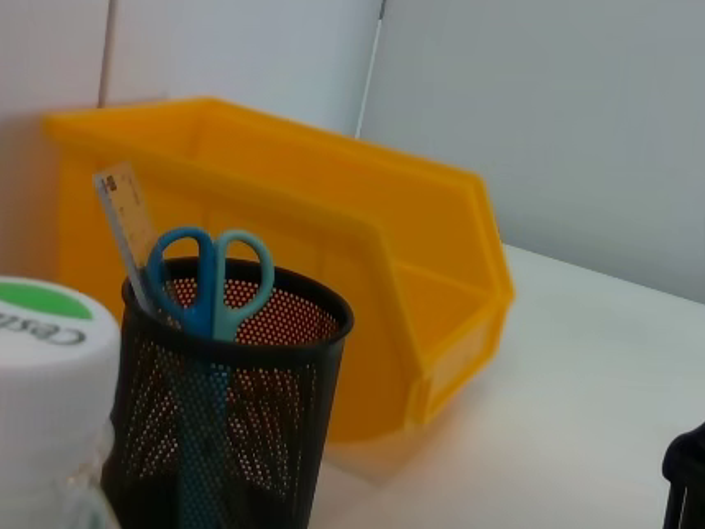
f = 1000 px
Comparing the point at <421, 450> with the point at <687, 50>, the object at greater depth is the point at <687, 50>.
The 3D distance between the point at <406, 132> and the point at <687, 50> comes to 260 millimetres.
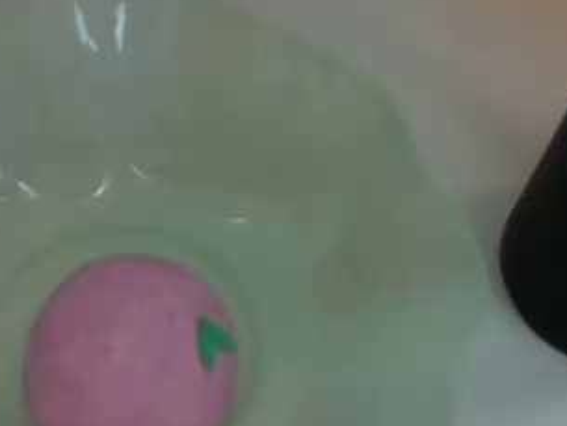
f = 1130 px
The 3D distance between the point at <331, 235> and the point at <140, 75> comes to 86 millimetres.
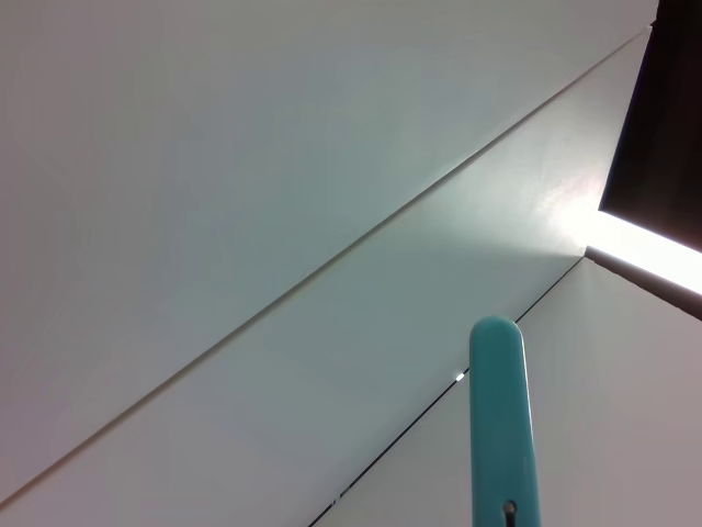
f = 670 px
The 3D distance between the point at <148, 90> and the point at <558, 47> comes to 448 millimetres.
